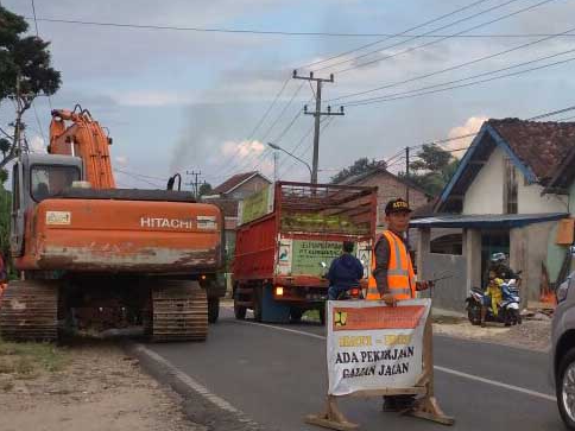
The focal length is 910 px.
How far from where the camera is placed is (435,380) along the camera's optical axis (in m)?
10.2

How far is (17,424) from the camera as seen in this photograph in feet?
24.9

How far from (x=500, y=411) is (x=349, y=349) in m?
1.75

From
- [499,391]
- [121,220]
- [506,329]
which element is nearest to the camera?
[499,391]

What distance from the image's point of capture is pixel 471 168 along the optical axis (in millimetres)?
30219

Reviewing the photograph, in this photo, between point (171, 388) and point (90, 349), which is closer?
point (171, 388)

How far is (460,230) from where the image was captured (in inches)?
1280

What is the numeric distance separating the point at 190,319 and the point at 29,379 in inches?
145

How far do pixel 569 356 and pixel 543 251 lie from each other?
18.7 meters

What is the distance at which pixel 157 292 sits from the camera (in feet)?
44.3

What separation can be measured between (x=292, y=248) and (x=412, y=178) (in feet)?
186

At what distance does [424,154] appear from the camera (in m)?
79.6

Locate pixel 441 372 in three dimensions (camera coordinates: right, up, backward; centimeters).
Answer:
(183, -187, -1092)

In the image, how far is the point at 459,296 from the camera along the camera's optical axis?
26488mm

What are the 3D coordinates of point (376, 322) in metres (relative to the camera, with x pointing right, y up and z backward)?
(0.74, -0.89, -7.64)

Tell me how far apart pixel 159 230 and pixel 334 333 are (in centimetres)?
587

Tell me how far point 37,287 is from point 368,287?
6.72 meters

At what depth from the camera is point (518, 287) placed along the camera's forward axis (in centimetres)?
2144

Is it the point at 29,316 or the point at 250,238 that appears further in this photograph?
the point at 250,238

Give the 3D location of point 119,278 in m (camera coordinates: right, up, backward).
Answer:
(-2.59, -0.97, -13.93)

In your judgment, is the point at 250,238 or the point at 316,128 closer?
the point at 250,238

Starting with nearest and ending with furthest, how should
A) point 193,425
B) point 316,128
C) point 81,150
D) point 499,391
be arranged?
point 193,425 → point 499,391 → point 81,150 → point 316,128

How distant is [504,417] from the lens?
799 cm
